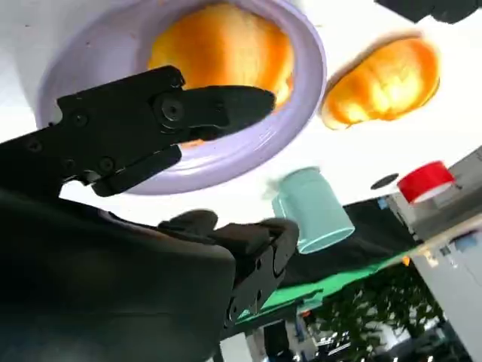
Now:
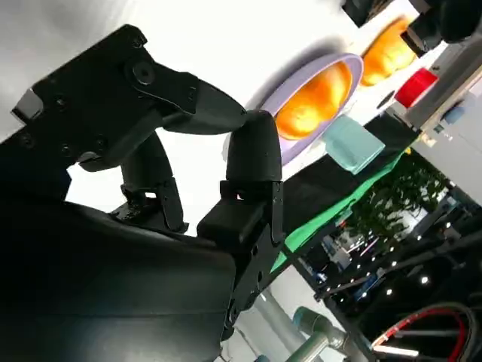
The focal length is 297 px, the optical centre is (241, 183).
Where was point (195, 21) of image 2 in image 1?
out of view
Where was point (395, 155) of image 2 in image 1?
[384, 257]
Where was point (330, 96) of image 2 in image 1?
[224, 59]
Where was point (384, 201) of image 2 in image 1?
[368, 306]
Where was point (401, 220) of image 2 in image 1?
[379, 334]
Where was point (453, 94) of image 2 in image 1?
[469, 220]
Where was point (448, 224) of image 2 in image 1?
[430, 358]
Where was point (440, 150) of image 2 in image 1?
[441, 275]
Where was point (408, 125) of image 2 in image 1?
[409, 230]
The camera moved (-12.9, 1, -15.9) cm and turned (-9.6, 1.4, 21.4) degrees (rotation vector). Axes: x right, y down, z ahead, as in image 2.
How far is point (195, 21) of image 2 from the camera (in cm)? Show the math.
Match in image 1: out of view, so can't triangulate
Depth by eye ~ 17.7 cm
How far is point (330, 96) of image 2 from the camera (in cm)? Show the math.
Match in image 1: (224, 59)
Lens distortion: small
Corrected for the turn = (224, 59) rotated by (9.6, -1.4, -21.4) degrees = (157, 14)
Disparity in x = 157 - 330 = -173 px
Pixels from centre = 157 - 241 = -84 px
Depth = (focal length * move right - pixels from centre * move ahead) / disparity = (297 * (-12.9) - (-84) * (-15.9)) / (-173) = (-3831.3 - 1335.6) / (-173) = -5166.9 / (-173) = 29.9 cm
